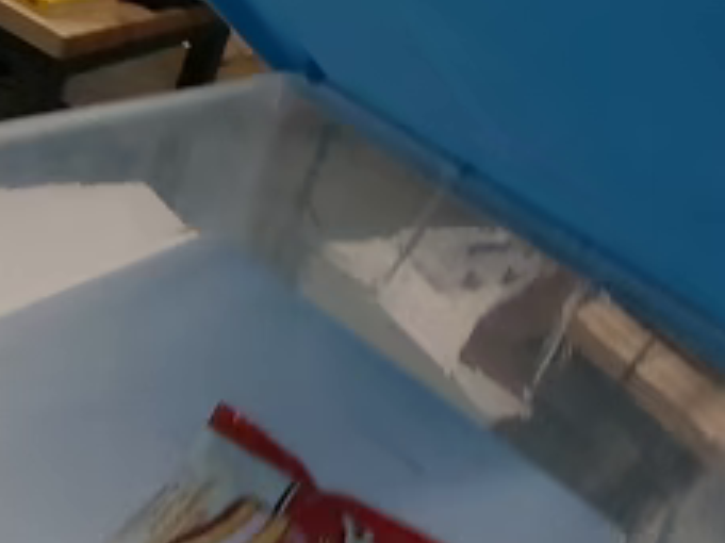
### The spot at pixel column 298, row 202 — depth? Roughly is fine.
48 cm

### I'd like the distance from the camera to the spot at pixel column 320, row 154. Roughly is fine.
47 cm

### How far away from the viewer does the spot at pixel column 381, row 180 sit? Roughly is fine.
46 cm

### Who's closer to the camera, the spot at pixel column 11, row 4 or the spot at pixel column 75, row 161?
The spot at pixel column 75, row 161

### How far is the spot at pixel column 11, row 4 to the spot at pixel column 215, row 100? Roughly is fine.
69 cm

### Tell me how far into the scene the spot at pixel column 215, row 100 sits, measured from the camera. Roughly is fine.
43 cm

